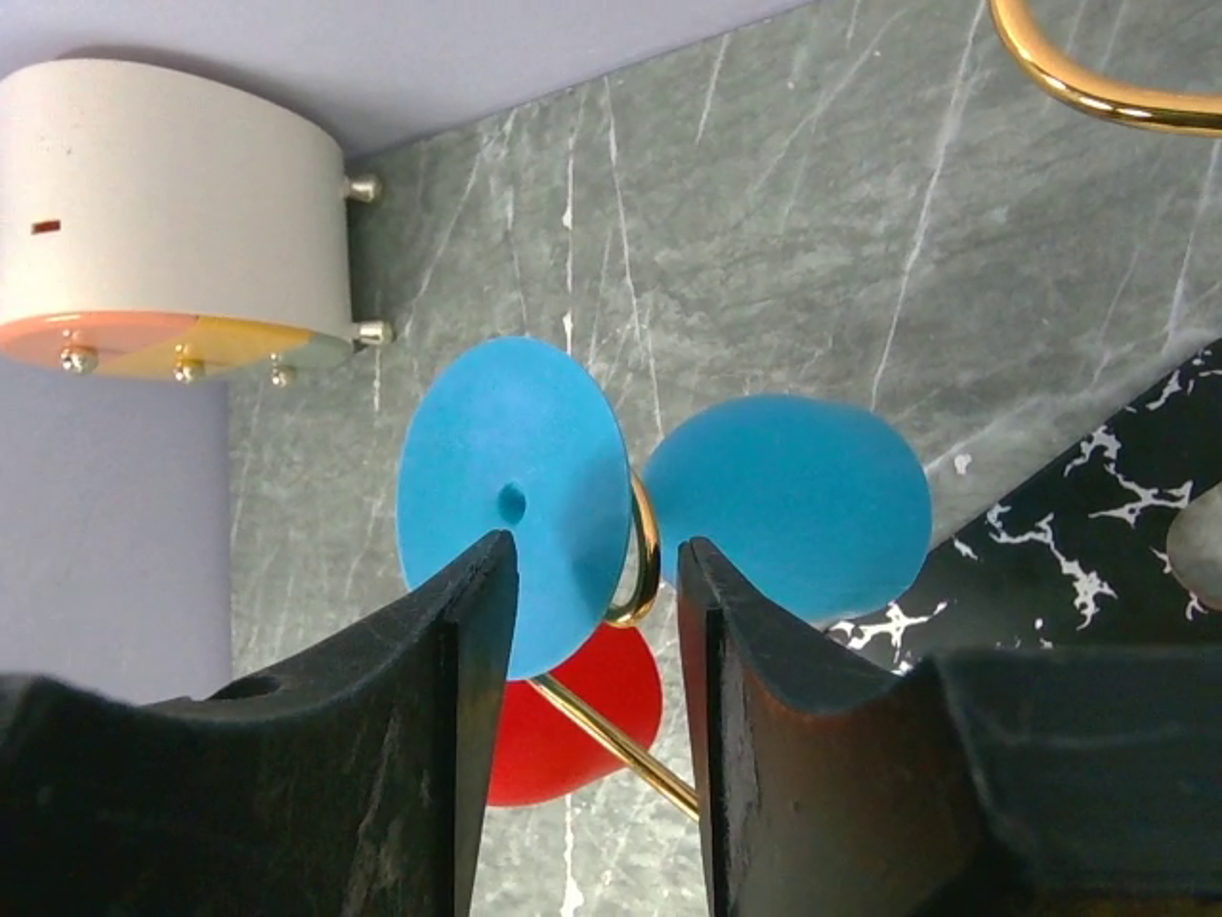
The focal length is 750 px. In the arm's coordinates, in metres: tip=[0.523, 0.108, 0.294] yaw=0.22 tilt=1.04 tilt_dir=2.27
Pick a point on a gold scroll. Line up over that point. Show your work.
Gold scroll: pixel (646, 556)
Spot straight below the gripper: (609, 538)
Error right in the image ≈ 0.003 m
Error up in the image ≈ -0.004 m
Image right, in the arm's axes = (cos(yaw), sin(yaw)) = (cos(0.22), sin(0.22)) = (0.976, 0.218)
Image up, in the arm's axes = (-sin(yaw), cos(yaw)) = (-0.218, 0.976)
Move = error right × image right + error up × image up = 0.003 × (0.976, 0.218) + (-0.004) × (-0.218, 0.976) = (0.004, -0.003) m
Goal = tip + move = (0.523, 0.108) + (0.004, -0.003) = (0.527, 0.105) m
Distance to move = √(0.004² + (-0.003)²) = 0.005 m
Lined up already (within 0.02 m)? 0.005 < 0.02, so yes
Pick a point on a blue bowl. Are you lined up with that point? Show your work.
Blue bowl: pixel (793, 507)
Spot straight below the gripper: (609, 538)
Error right in the image ≈ 0.001 m
Error up in the image ≈ 0.002 m
Image right, in the arm's axes = (cos(yaw), sin(yaw)) = (cos(0.22), sin(0.22)) = (0.976, 0.218)
Image up, in the arm's axes = (-sin(yaw), cos(yaw)) = (-0.218, 0.976)
Move = error right × image right + error up × image up = 0.001 × (0.976, 0.218) + 0.002 × (-0.218, 0.976) = (0.001, 0.002) m
Goal = tip + move = (0.523, 0.108) + (0.001, 0.002) = (0.524, 0.110) m
Distance to move = √(0.001² + 0.002²) = 0.002 m
Lined up (within 0.02 m)? 0.002 < 0.02, so yes
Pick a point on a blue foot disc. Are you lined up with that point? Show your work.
Blue foot disc: pixel (512, 501)
Spot straight below the gripper: (609, 538)
Error right in the image ≈ -0.031 m
Error up in the image ≈ 0.006 m
Image right, in the arm's axes = (cos(yaw), sin(yaw)) = (cos(0.22), sin(0.22)) = (0.976, 0.218)
Image up, in the arm's axes = (-sin(yaw), cos(yaw)) = (-0.218, 0.976)
Move = error right × image right + error up × image up = -0.031 × (0.976, 0.218) + 0.006 × (-0.218, 0.976) = (-0.032, -0.001) m
Goal = tip + move = (0.523, 0.108) + (-0.032, -0.001) = (0.491, 0.107) m
Distance to move = √((-0.032)² + (-0.001)²) = 0.032 m
Lined up (within 0.02 m)? 0.032 ≥ 0.02, so no
